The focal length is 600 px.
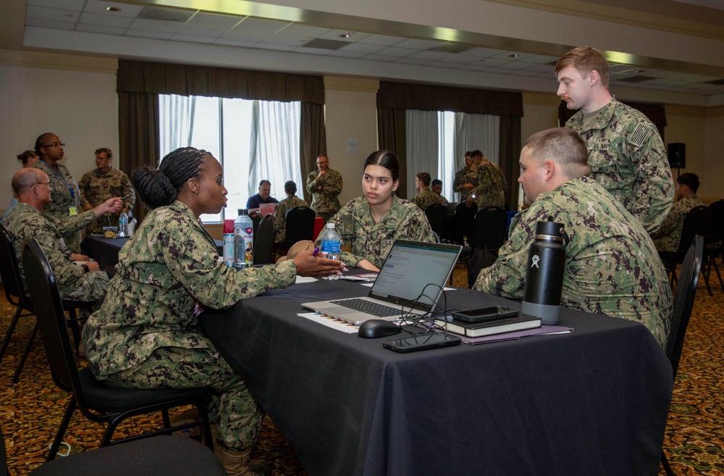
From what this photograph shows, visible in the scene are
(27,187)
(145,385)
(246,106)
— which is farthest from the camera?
(246,106)

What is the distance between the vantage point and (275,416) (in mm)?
1625

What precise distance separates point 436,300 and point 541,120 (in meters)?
11.4

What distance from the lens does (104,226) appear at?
618 cm

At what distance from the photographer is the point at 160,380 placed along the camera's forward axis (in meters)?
1.83

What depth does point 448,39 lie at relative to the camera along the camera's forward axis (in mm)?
7496

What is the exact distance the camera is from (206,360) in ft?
6.32

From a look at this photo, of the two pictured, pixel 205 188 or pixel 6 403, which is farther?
pixel 6 403

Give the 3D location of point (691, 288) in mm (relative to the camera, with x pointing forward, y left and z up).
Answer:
(1654, -912, -140)

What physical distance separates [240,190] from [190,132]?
46.6 inches

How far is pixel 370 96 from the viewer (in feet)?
34.1

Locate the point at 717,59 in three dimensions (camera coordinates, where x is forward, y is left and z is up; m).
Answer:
(9.06, -5.39, 2.70)

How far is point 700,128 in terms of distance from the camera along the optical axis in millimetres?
14391

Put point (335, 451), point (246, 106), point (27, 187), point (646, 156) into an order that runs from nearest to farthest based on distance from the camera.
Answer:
point (335, 451), point (646, 156), point (27, 187), point (246, 106)

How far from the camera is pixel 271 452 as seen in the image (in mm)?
2410

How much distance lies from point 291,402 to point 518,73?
35.0ft

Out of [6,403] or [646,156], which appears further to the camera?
[6,403]

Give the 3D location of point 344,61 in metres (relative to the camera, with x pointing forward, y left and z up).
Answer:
(9.72, 0.28, 2.87)

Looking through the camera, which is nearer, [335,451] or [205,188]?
[335,451]

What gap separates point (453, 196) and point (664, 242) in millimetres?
5715

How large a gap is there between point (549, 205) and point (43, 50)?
320 inches

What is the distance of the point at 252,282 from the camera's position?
190cm

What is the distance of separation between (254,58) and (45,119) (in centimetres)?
306
